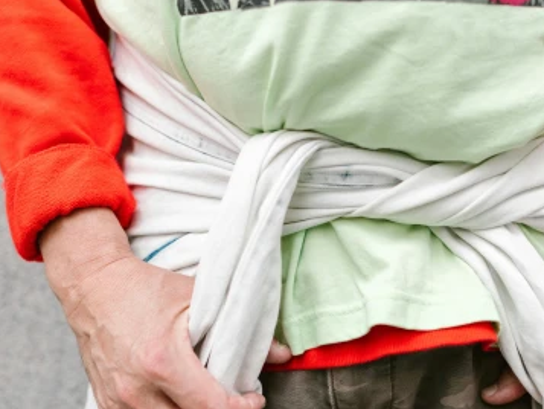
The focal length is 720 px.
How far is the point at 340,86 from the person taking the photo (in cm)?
61

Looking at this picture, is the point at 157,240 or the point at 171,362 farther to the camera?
the point at 157,240

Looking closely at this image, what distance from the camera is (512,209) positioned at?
66 cm

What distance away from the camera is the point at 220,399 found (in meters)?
0.59

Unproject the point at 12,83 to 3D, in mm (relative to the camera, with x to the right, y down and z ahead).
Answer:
(-244, -113, 685)

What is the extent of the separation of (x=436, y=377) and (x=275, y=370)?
0.17 metres

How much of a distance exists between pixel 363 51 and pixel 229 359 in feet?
0.91

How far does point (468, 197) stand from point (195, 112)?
27cm

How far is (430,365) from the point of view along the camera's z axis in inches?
27.5

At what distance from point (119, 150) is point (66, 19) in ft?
0.45

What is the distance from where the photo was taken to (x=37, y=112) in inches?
26.3

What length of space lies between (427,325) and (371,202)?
0.12 m

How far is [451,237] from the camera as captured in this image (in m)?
0.66

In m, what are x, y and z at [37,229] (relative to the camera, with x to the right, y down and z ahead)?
(-0.22, 0.02, 0.67)

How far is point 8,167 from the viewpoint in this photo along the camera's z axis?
2.24 ft

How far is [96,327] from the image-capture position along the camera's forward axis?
649mm

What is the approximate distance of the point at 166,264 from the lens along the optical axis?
0.69 meters

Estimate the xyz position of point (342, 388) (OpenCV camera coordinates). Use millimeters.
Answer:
(65, 170, 648)

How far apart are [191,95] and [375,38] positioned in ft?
0.64
